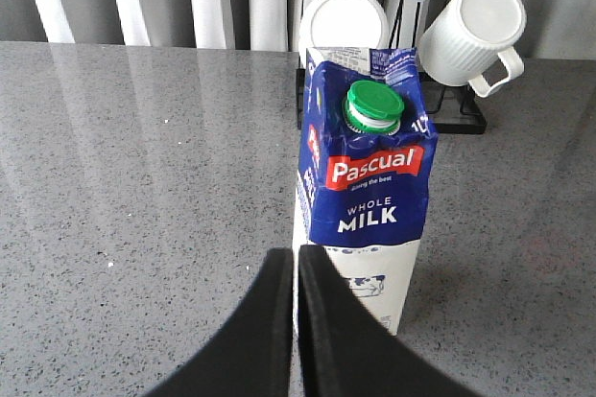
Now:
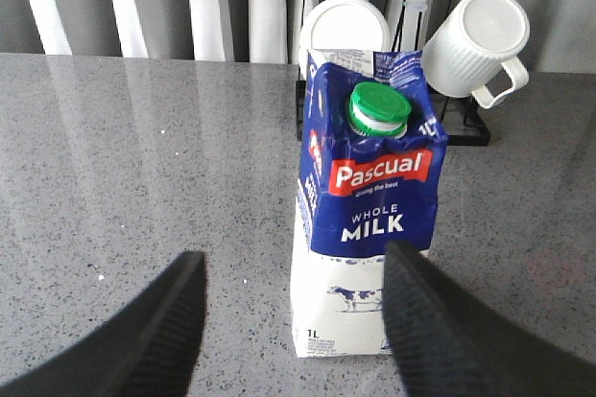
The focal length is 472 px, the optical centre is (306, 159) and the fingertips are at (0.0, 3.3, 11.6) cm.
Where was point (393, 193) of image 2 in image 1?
[386, 186]
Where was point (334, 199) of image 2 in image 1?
[331, 193]
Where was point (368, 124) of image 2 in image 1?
[363, 121]
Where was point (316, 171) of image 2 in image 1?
[314, 164]
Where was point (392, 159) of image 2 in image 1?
[385, 155]
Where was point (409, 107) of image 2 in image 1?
[402, 105]
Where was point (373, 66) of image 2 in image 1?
[369, 63]
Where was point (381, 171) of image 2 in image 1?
[375, 166]
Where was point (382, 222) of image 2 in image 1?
[376, 214]
